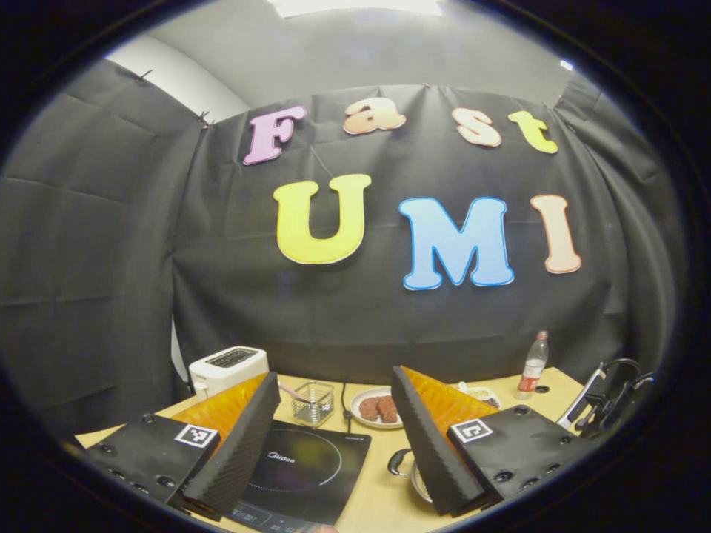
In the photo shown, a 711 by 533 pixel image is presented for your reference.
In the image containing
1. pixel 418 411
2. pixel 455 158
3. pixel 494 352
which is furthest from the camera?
pixel 455 158

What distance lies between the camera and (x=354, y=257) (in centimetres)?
76.2

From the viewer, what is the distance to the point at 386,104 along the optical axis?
826mm

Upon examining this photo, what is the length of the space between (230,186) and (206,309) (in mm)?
616

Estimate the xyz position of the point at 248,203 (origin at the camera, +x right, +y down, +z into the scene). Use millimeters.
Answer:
(-419, -291, 844)

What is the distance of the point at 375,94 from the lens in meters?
0.845

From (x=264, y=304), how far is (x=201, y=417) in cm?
76.7

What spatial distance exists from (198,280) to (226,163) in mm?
642

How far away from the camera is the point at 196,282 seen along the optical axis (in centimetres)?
82.7

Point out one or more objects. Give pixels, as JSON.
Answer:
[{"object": "pot", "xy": [413, 477]}, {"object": "cooktop", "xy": [297, 474]}]

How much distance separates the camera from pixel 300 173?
830 millimetres

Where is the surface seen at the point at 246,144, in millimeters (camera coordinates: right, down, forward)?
(-496, -669, 905)

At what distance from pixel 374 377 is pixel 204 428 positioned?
753 mm

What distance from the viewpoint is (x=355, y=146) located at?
0.810 m

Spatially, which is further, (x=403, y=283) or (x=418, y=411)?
(x=403, y=283)

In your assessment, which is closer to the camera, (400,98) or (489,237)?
(489,237)

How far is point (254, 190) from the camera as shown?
33.45 inches

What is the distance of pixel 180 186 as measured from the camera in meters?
0.856
